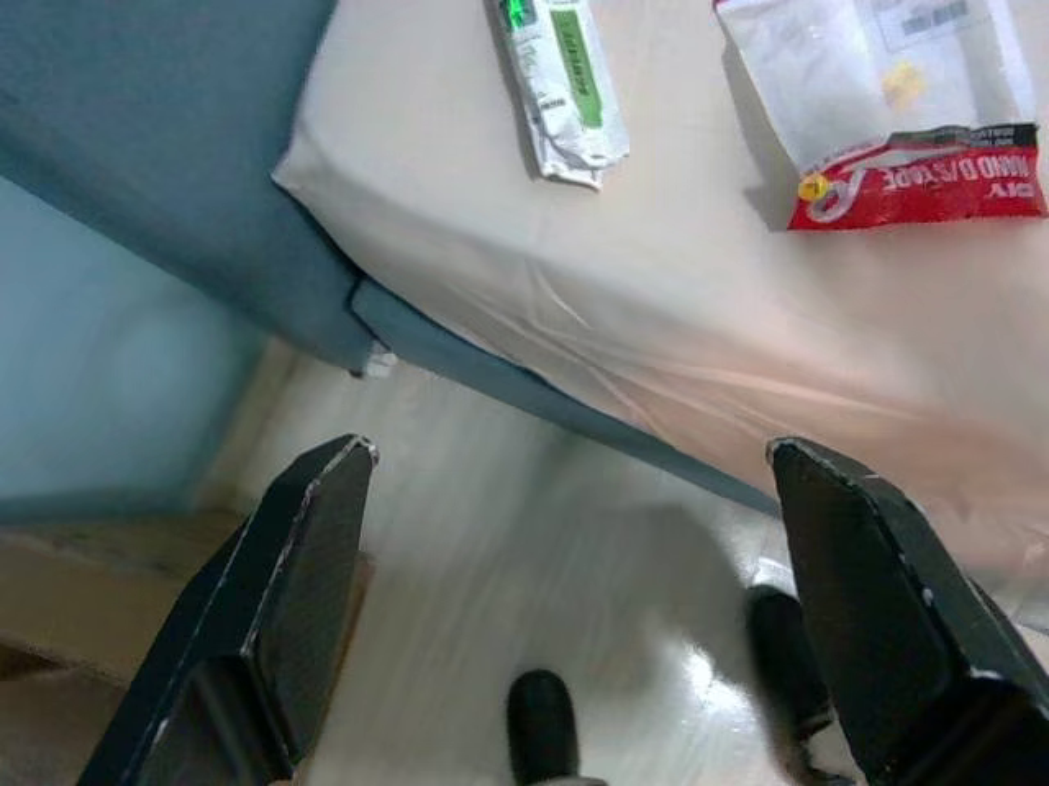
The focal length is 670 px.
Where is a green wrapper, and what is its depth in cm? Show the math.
Pixel: (558, 74)
Edge pixels: (516, 103), (609, 76)
Size in the image = √((609 - 516)² + (103 - 76)²) = 97 px
Physical size ≈ 5.3 cm
Depth = focal length × physical size / size in the image = 670 × 5.3 / 97 = 36.6 cm
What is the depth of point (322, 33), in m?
0.39
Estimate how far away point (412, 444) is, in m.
0.74
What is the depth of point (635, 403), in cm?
44.5
